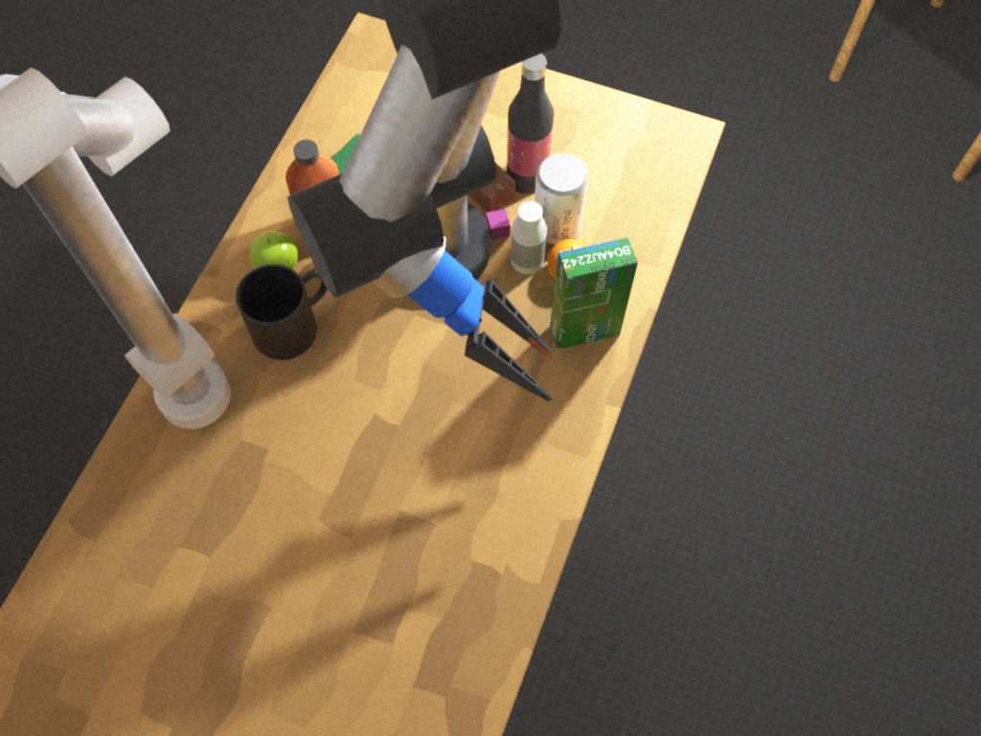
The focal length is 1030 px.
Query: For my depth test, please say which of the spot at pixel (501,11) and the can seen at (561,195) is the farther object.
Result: can seen at (561,195)
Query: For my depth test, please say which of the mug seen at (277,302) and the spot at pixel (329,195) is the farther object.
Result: mug seen at (277,302)
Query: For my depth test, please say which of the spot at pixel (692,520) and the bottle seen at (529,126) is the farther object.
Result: spot at pixel (692,520)
